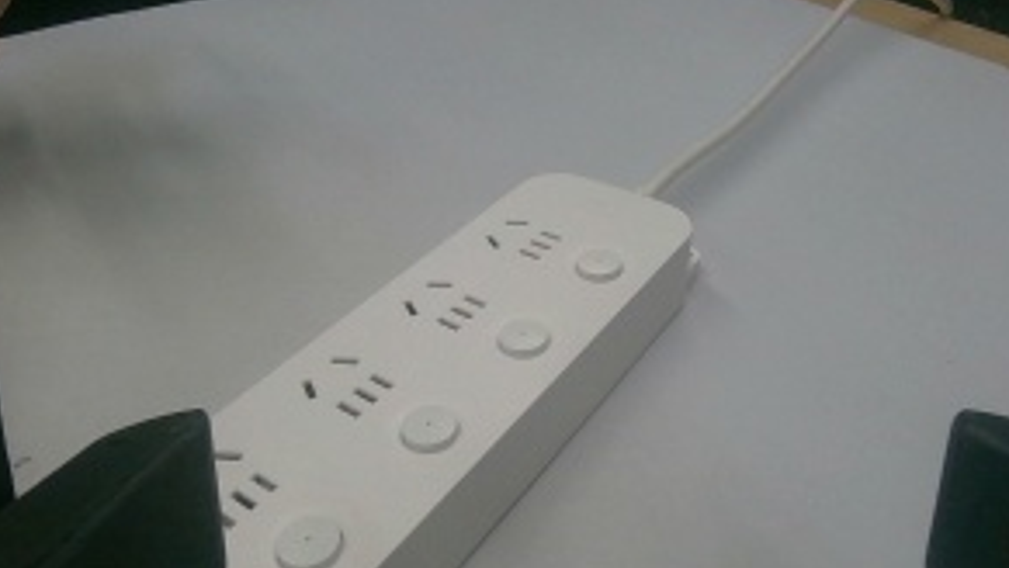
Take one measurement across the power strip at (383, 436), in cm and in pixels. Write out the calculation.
Real size ≈ 7.2 cm
Edges: (292, 357), (489, 527)
Size in the image = √((489 - 292)² + (527 - 357)²) = 260 px
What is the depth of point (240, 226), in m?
0.319
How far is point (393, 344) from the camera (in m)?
0.214
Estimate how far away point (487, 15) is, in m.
0.496
